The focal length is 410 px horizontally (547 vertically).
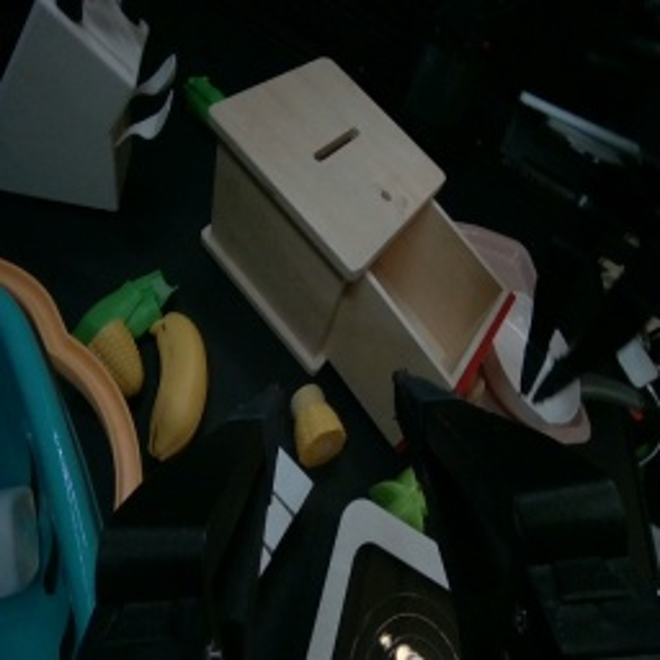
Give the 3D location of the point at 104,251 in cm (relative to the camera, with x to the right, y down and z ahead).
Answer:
(-18.9, -5.1, 33.3)

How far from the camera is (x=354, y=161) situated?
31.2cm

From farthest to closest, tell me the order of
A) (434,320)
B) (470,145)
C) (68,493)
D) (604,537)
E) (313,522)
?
(470,145) → (434,320) → (313,522) → (68,493) → (604,537)

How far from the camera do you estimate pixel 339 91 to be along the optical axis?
1.125 ft

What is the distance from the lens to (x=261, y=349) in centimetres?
34.1

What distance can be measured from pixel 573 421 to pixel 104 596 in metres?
0.435

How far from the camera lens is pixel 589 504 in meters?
0.072

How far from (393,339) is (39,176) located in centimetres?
29.4

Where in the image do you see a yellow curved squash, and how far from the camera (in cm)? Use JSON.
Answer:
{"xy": [176, 382], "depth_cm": 28.0}

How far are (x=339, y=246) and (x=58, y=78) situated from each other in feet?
0.696

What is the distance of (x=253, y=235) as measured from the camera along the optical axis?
12.61 inches

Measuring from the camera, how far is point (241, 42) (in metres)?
0.519

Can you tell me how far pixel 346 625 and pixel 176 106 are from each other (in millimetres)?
407

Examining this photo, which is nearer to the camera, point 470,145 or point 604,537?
point 604,537

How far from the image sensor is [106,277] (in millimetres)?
325

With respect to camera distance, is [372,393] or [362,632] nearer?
[362,632]

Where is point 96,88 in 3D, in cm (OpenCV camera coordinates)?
(-16.5, -12.9, 28.2)

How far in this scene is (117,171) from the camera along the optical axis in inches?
12.93
